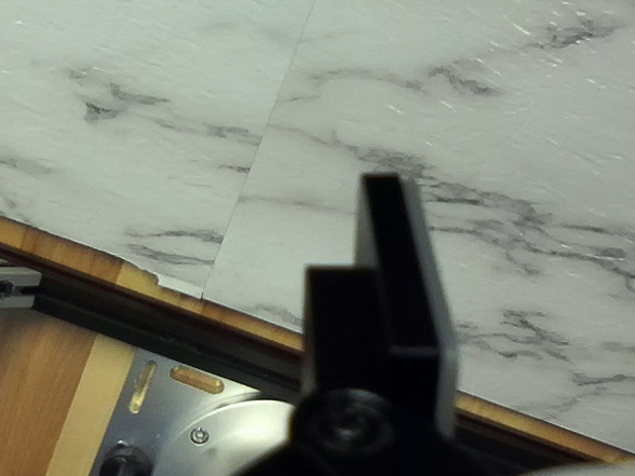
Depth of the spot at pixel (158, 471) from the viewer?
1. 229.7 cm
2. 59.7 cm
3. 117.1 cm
2
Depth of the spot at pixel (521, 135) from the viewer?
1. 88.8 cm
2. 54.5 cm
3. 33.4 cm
2
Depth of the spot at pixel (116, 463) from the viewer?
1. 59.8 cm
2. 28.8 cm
1
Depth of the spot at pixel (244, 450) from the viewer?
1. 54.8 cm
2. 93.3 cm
1
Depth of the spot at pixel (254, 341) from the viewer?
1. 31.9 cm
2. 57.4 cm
2
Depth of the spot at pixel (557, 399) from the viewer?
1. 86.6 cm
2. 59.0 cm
2
